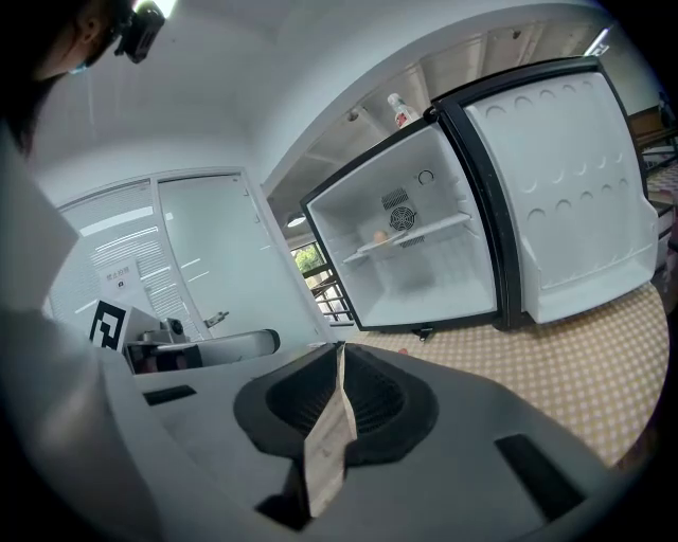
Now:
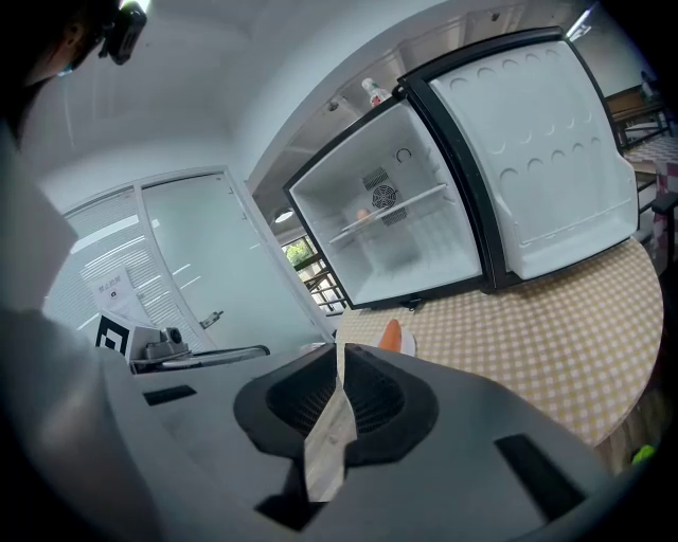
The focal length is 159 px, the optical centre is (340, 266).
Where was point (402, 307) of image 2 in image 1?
[412, 334]
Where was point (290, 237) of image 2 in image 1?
[301, 242]
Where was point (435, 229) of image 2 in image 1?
[452, 255]
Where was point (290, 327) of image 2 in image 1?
[293, 334]
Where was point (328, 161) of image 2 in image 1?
[350, 180]
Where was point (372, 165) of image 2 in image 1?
[393, 185]
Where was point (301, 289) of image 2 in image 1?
[308, 298]
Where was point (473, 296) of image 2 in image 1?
[485, 332]
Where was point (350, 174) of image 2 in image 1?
[369, 191]
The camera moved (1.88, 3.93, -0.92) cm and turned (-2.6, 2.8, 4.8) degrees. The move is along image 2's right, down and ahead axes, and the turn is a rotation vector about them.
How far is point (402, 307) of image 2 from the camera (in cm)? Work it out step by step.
Same point in image 1: (412, 334)
Lens distortion: too large to triangulate
Depth by eye ≈ 46.6 cm
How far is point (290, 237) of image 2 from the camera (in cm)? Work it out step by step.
Same point in image 1: (301, 242)
Lens distortion: small
Without the rotation = (301, 242) rotated by (2.6, -2.8, -4.8) degrees = (290, 238)
Parallax in y = 238 − 237 = 1 px, too small to triangulate
Depth by eye ≈ 386.8 cm
